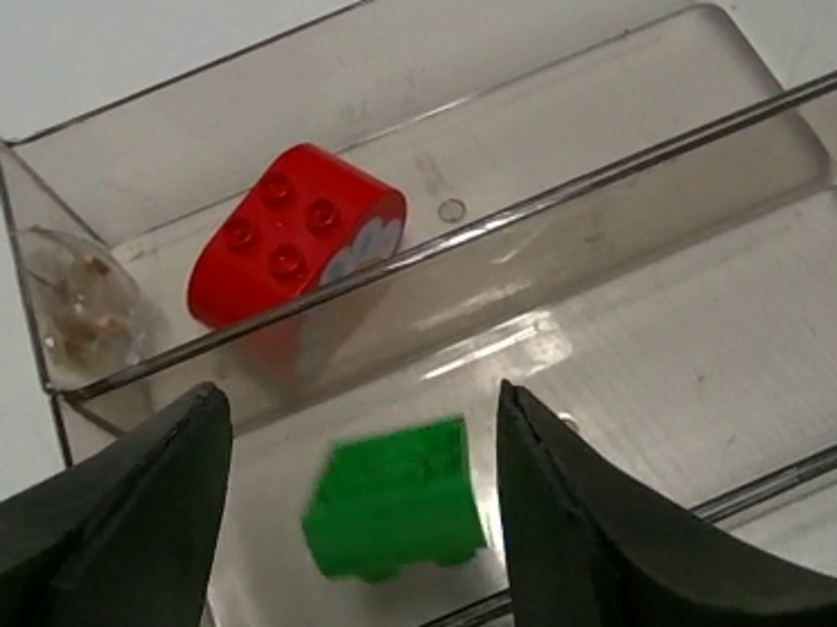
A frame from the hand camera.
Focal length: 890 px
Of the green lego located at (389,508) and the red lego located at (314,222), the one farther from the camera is the red lego.
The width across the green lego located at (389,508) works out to 0.04 m.
